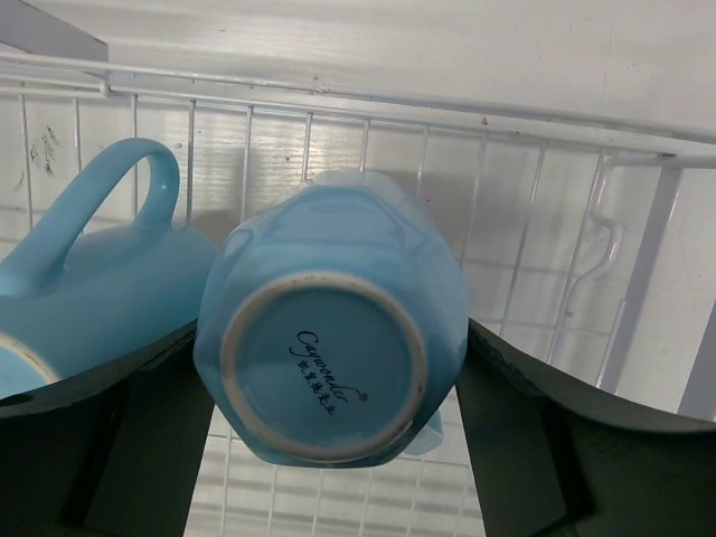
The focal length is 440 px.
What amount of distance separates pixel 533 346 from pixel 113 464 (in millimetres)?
236

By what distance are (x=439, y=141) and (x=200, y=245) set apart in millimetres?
134

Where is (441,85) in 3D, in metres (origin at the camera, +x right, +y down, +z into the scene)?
(0.045, -0.097, 0.229)

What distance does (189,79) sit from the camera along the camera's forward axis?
0.766 ft

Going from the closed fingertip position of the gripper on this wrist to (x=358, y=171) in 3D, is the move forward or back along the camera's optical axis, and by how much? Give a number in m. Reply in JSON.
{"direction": "forward", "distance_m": 0.091}

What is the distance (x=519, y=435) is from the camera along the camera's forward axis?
8.7 centimetres

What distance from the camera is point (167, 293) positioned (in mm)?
158

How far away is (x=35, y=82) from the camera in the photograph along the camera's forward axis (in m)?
0.235

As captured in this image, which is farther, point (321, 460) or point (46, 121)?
point (46, 121)

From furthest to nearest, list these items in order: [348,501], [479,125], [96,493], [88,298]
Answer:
[348,501], [479,125], [88,298], [96,493]

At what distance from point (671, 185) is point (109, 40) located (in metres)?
0.312

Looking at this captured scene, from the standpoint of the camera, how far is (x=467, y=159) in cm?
23.7

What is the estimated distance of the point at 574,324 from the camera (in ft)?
0.845

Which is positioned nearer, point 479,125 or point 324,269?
point 324,269

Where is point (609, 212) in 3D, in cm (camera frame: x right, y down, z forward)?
(14.0, -3.3, 24.1)

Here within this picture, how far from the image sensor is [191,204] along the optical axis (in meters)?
0.248

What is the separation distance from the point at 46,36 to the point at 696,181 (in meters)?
0.300

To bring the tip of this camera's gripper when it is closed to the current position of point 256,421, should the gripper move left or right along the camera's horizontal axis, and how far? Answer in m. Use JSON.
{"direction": "left", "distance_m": 0.017}

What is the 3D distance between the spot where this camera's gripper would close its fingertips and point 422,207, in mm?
112

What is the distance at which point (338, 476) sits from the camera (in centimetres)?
28.9

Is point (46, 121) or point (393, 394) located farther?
point (46, 121)

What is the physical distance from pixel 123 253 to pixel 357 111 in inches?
5.35

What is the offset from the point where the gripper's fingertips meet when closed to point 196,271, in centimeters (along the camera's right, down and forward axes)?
(-6.0, -1.8, 2.9)

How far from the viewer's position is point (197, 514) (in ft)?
0.988

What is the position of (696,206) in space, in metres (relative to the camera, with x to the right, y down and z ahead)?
(0.187, -0.036, 0.238)

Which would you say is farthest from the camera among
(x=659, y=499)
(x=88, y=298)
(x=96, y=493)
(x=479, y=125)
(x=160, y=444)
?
(x=479, y=125)

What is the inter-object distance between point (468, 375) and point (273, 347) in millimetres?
60
